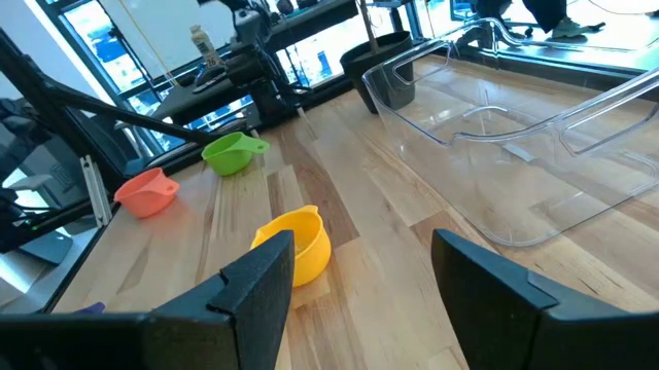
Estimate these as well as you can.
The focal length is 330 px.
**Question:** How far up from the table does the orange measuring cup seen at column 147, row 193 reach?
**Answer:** 5.0cm

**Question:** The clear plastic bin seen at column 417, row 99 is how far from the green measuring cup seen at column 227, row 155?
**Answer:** 32.8cm

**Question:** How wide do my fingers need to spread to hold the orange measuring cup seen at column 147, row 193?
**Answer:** 8.1cm

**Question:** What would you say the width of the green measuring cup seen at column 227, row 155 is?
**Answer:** 9.3cm

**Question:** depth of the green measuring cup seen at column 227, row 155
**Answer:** 55.1cm

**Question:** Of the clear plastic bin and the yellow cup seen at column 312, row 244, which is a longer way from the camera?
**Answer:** The clear plastic bin

